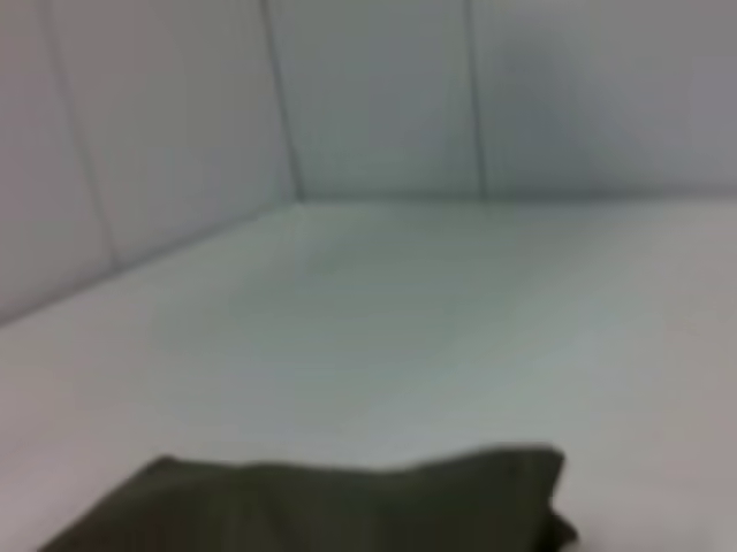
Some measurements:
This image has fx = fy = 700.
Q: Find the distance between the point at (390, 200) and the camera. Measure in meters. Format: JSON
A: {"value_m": 1.17}
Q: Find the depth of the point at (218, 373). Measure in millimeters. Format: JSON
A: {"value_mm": 625}
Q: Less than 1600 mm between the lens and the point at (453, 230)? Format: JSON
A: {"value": true}
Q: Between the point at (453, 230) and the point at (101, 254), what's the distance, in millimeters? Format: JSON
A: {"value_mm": 501}
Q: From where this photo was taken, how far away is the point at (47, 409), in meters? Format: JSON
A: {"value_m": 0.62}
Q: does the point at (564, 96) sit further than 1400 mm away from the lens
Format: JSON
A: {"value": false}
